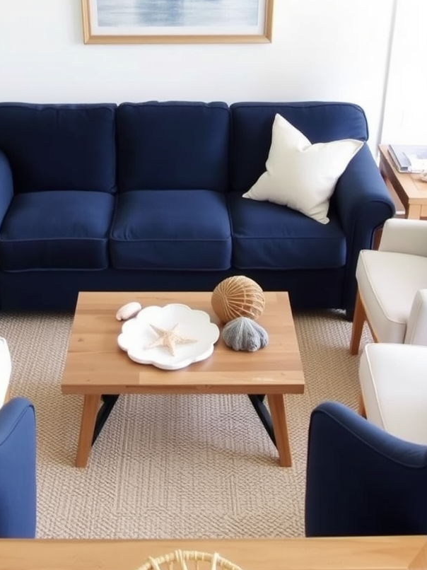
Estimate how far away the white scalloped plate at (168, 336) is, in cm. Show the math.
Endpoints: (117, 338), (219, 338)
True size ≈ 33.6 cm
Size in pixels = 219 - 117 = 102 px
Focal length ≈ 760 px
Depth = focal length × true size / size in pixels = 760 × 33.6 / 102 = 250.4 cm
